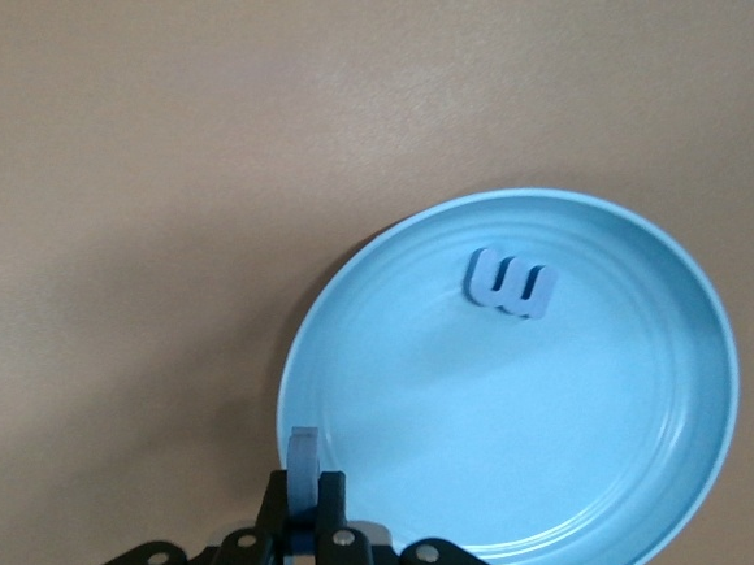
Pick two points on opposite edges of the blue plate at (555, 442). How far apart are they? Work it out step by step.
Real size ≈ 18.9 cm
Edges: (310, 312), (727, 449)
Size in the image = √((727 - 310)² + (449 - 312)²) = 439 px
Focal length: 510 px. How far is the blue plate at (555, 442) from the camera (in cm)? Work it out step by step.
Depth = focal length × real size / size in the image = 510 × 18.9 / 439 = 22.0 cm
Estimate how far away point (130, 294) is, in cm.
22.1
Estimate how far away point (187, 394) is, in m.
0.233
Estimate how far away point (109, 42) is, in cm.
19.8
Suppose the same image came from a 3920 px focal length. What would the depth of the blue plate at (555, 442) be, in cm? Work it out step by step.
Depth = focal length × real size / size in the image = 3920 × 18.9 / 439 = 168.8 cm
